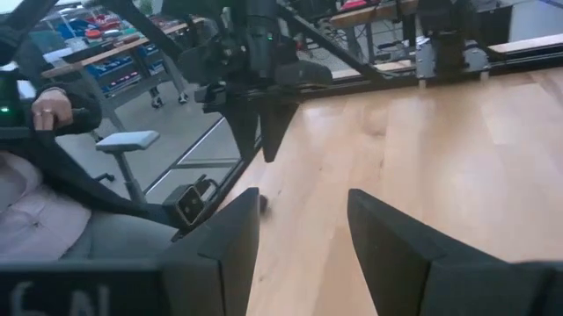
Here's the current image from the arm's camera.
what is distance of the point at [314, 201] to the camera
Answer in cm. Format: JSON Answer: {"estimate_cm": 39}
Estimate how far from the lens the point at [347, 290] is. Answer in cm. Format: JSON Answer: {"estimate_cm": 27}
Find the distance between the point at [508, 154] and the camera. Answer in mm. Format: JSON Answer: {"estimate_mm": 360}
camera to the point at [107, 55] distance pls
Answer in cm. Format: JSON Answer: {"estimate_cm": 378}
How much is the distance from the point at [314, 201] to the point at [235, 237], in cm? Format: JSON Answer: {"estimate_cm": 33}
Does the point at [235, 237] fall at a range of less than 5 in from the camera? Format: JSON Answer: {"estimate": true}
